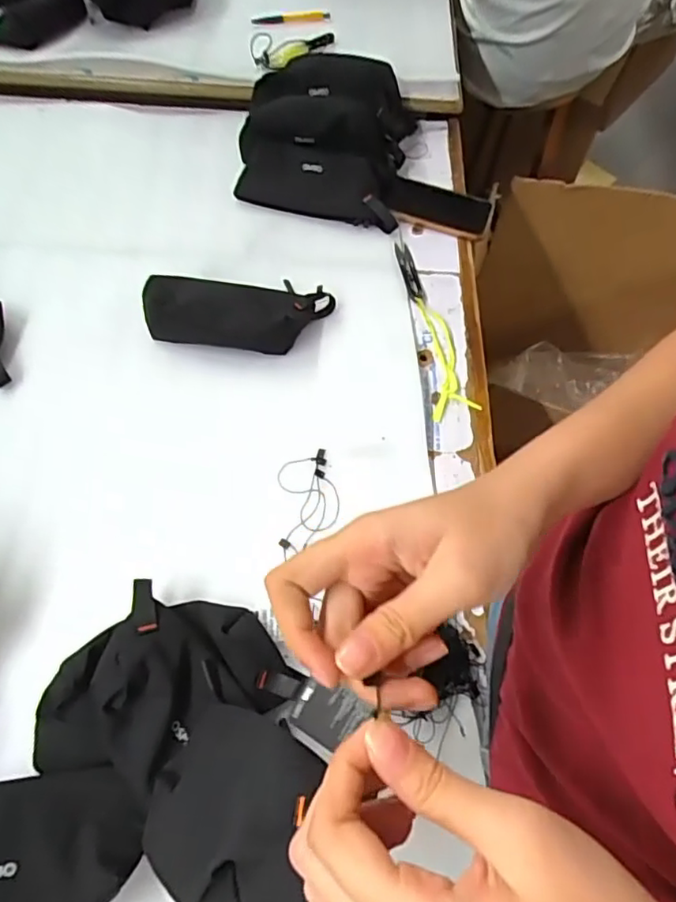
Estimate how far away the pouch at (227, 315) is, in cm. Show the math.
Edge pixels: (142, 298), (332, 312)
True size ≈ 21.4 cm
Apparent size = √((332 − 142)² + (312 − 298)²) = 191 px
Focal length ≈ 590 px
Distance from the camera = focal length × true size ÷ apparent size = 590 × 21.4 ÷ 191 = 66.1 cm
